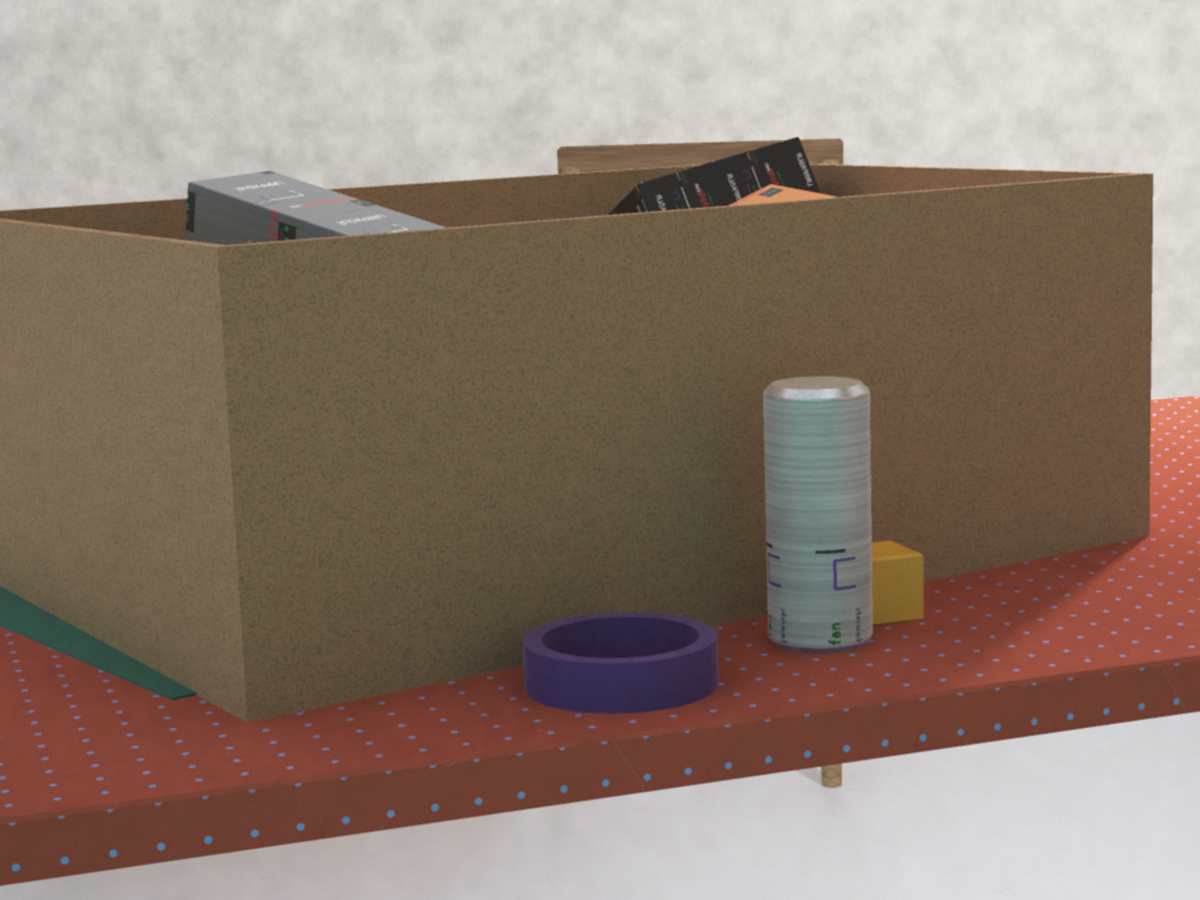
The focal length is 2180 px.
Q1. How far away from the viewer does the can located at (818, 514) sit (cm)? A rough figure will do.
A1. around 108 cm

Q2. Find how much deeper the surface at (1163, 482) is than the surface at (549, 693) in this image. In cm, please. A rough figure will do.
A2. around 48 cm

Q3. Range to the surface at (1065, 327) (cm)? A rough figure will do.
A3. around 127 cm

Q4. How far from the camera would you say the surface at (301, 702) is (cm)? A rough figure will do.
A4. around 102 cm

